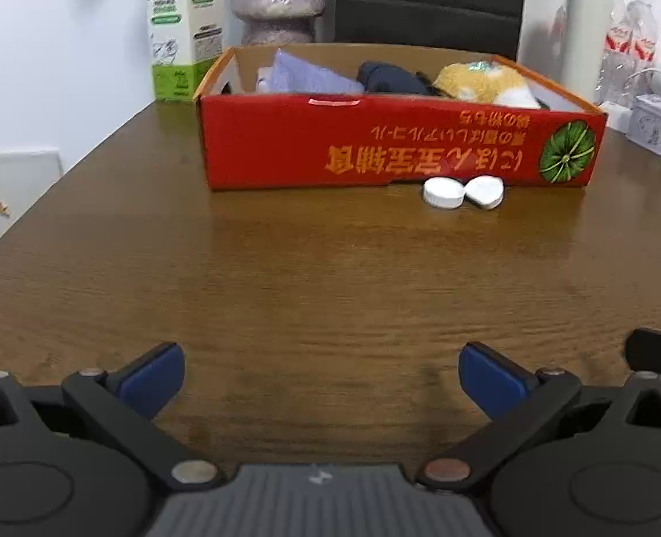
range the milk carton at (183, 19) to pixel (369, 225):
35.3cm
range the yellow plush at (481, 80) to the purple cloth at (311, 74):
17.5cm
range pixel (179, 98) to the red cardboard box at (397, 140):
32.9cm
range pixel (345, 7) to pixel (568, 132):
34.4cm
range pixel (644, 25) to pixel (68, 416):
84.6cm
